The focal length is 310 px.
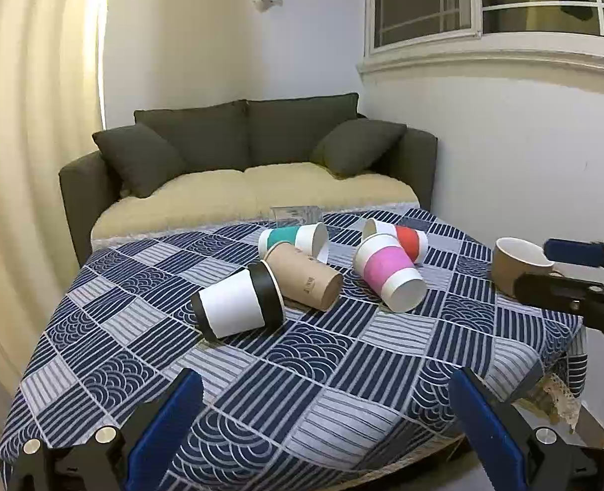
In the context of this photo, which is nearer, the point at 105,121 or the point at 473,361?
the point at 473,361

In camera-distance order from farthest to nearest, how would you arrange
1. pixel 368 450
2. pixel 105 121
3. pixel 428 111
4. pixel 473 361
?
pixel 105 121 > pixel 428 111 > pixel 473 361 > pixel 368 450

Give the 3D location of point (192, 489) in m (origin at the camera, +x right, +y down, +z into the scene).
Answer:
(-0.096, 0.194, 0.182)

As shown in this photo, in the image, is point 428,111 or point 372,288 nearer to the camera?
point 372,288

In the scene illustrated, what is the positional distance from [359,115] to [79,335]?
4.910ft

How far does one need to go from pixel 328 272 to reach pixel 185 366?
19.0 cm

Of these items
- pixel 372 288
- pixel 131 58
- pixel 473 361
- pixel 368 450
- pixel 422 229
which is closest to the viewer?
pixel 368 450

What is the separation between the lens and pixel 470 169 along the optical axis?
2.954 ft

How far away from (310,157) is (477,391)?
1359 mm

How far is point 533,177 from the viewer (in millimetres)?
654

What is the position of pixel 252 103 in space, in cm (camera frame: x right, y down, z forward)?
(-24.4, -68.6, 135.7)

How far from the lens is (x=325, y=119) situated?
1.347 meters

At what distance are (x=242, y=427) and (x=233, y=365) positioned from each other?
7.6 cm

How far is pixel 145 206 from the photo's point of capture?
0.895m

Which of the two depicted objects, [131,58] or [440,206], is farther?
[131,58]

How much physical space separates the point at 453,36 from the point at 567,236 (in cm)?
76.9

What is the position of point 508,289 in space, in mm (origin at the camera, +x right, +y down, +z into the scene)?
(298, 55, 371)

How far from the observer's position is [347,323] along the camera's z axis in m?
0.345

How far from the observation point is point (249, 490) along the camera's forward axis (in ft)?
0.653

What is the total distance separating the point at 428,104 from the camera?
103.6cm

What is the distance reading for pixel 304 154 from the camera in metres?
1.387

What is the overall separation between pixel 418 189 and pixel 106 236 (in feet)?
3.576

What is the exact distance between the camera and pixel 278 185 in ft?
3.454
